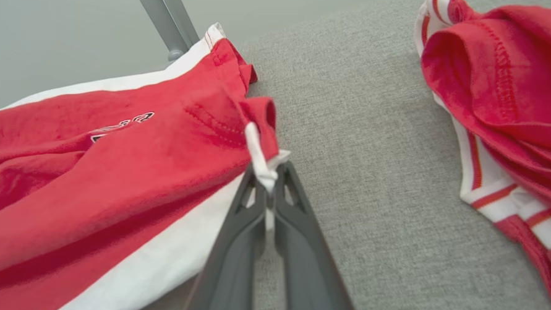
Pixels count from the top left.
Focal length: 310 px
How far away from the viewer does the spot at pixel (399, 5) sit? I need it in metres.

It's about 0.280 metres away.

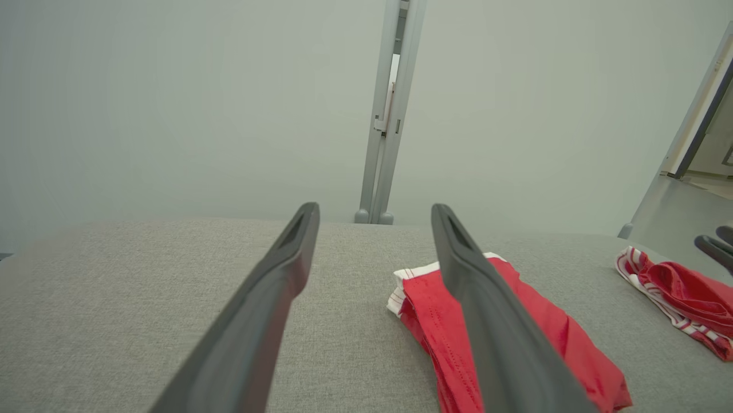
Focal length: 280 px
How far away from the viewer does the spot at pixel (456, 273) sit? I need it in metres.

It's about 0.081 metres away.

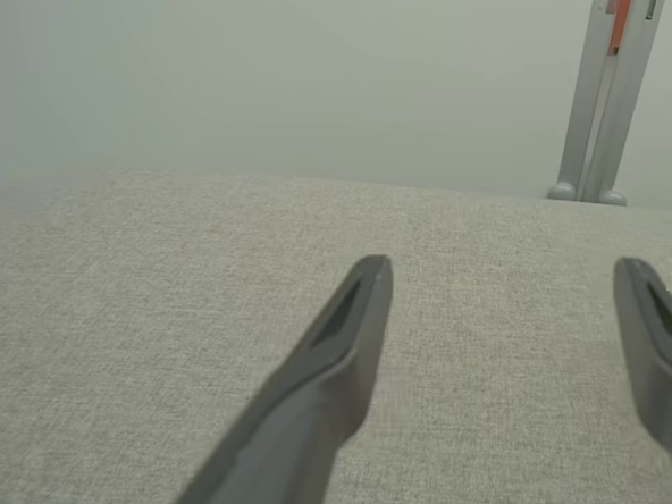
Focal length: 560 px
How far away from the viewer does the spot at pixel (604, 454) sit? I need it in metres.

It's about 0.208 metres away.

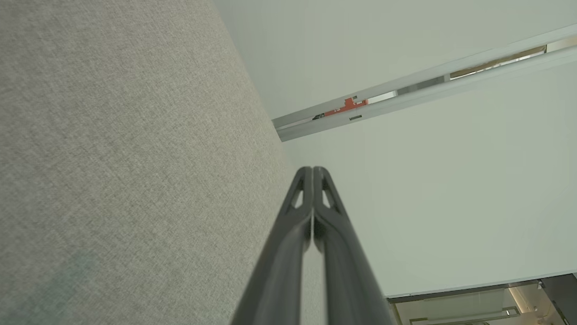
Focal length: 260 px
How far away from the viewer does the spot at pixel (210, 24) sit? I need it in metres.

It's about 0.317 metres away.

